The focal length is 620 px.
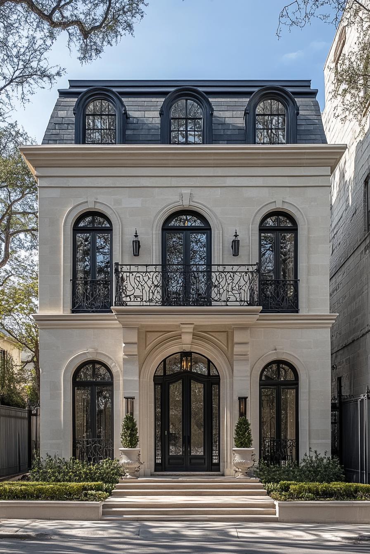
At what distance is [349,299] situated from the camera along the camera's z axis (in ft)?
65.2

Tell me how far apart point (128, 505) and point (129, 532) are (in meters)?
1.55

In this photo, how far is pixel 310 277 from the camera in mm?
16781

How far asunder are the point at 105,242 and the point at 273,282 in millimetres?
4743

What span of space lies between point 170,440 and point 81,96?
32.1 ft

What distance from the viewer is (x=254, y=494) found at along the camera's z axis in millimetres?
14609

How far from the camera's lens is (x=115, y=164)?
1711 centimetres

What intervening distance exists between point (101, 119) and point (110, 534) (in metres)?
11.0

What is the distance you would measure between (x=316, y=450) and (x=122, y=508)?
550 cm

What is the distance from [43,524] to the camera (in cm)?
1247

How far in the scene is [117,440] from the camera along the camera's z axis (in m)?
16.3

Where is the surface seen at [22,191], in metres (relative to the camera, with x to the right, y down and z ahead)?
(-5.88, -3.13, 22.55)

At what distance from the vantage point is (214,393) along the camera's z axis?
673 inches

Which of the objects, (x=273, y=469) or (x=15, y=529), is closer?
(x=15, y=529)

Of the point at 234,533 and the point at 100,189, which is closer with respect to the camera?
the point at 234,533

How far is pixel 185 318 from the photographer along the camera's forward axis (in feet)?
52.0

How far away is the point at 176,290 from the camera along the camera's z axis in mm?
16578

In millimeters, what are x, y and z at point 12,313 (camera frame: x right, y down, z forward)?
(-7444, 1578, 26812)

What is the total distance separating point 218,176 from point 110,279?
4118mm

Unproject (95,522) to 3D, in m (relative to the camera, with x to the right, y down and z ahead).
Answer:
(-1.87, 5.10, 12.90)
